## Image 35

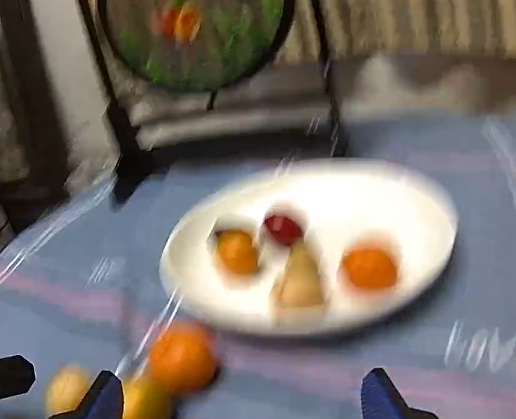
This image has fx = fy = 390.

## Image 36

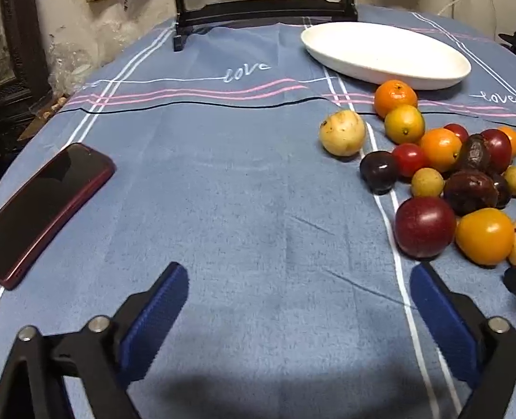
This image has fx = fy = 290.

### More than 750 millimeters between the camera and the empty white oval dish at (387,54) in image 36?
no

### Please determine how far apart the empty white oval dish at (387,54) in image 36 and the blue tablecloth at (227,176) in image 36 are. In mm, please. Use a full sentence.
The Euclidean distance from the empty white oval dish at (387,54) in image 36 to the blue tablecloth at (227,176) in image 36 measures 338 millimeters.

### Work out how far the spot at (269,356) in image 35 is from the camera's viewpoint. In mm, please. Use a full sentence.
The estimated depth of the spot at (269,356) in image 35 from the camera is 245 millimeters.

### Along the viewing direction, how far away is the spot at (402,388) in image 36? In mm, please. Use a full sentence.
The photo places the spot at (402,388) in image 36 at a depth of 111 millimeters.

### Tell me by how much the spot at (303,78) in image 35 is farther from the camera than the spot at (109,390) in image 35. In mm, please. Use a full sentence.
The spot at (303,78) in image 35 is farther from the camera than the spot at (109,390) in image 35 by 1033 millimeters.

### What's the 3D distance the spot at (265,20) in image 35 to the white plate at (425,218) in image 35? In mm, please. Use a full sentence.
The straight-line distance between the spot at (265,20) in image 35 and the white plate at (425,218) in image 35 is 314 millimeters.

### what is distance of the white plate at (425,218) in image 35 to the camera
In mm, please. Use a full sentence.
The white plate at (425,218) in image 35 appears at a camera distance of 321 millimeters.

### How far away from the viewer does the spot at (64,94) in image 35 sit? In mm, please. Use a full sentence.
The estimated depth of the spot at (64,94) in image 35 from the camera is 1505 millimeters.

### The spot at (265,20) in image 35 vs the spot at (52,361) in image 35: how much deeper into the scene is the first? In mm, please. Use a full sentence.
The front-to-back separation from the spot at (52,361) in image 35 back to the spot at (265,20) in image 35 is 173 millimeters.

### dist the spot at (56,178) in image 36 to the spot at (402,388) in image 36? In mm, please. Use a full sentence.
In the real scene, the spot at (56,178) in image 36 and the spot at (402,388) in image 36 are separated by 308 millimeters, point to point.

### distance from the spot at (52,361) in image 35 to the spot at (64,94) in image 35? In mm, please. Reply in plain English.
Straight-line distance, the spot at (52,361) in image 35 to the spot at (64,94) in image 35: 1544 millimeters.

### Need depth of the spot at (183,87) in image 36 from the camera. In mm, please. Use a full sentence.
Seen from the camera, the spot at (183,87) in image 36 lies at a depth of 330 millimeters.

